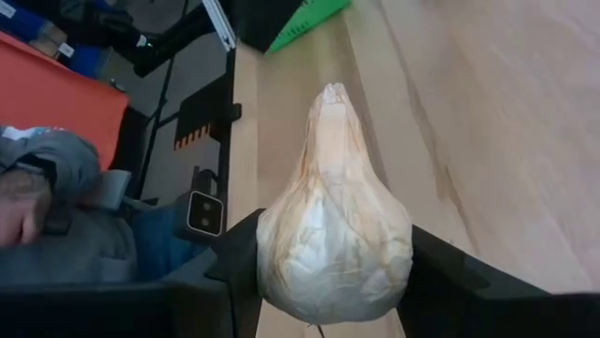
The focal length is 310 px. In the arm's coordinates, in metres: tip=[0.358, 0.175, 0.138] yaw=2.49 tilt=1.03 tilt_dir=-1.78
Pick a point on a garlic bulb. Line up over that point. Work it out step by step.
Garlic bulb: pixel (334, 263)
Where the gripper would land: (330, 222)
Error right in the picture ≈ 0.015 m
Error up in the picture ≈ -0.021 m
Picture right, in the arm's axes = (cos(yaw), sin(yaw)) = (cos(2.49), sin(2.49)) = (-0.795, 0.606)
Picture up, in the arm's axes = (-sin(yaw), cos(yaw)) = (-0.606, -0.795)
Move = error right · picture right + error up · picture up = 0.015 · (-0.795, 0.606) + (-0.021) · (-0.606, -0.795) = (0.001, 0.026) m
Target = tip + move = (0.358, 0.175) + (0.001, 0.026) = (0.359, 0.201) m
Distance to move = √(0.001² + 0.026²) = 0.026 m
Lined up before the move (within 0.02 m)? 0.026 ≥ 0.02, so no
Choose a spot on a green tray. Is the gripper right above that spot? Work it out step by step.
Green tray: pixel (307, 15)
Where the gripper would land: (330, 222)
Error right in the picture ≈ -0.080 m
Error up in the picture ≈ 0.331 m
Picture right, in the arm's axes = (cos(yaw), sin(yaw)) = (cos(2.49), sin(2.49)) = (-0.795, 0.606)
Picture up, in the arm's axes = (-sin(yaw), cos(yaw)) = (-0.606, -0.795)
Move = error right · picture right + error up · picture up = -0.080 · (-0.795, 0.606) + 0.331 · (-0.606, -0.795) = (-0.137, -0.312) m
Target = tip + move = (0.358, 0.175) + (-0.137, -0.312) = (0.221, -0.137) m
Distance to move = √((-0.137)² + (-0.312)²) = 0.341 m
Lined up (within 0.02 m)? 0.341 ≥ 0.02, so no
